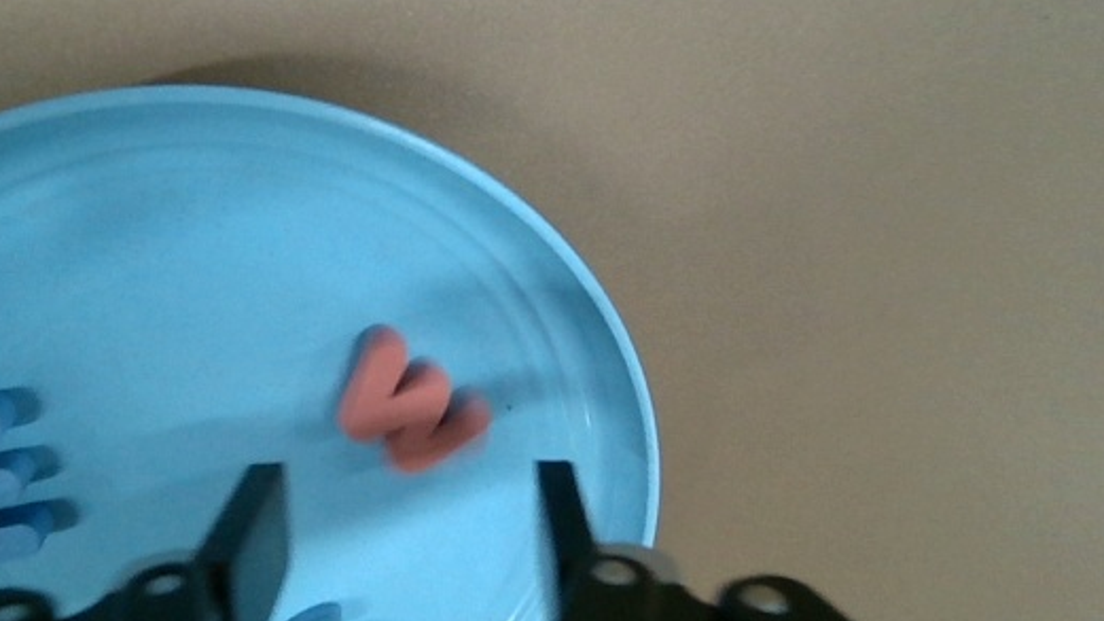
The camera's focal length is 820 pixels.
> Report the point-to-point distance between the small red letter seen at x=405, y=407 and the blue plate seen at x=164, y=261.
Roughly 6.1 centimetres.
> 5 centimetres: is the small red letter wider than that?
No
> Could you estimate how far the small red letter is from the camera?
Depth: 18.4 centimetres.
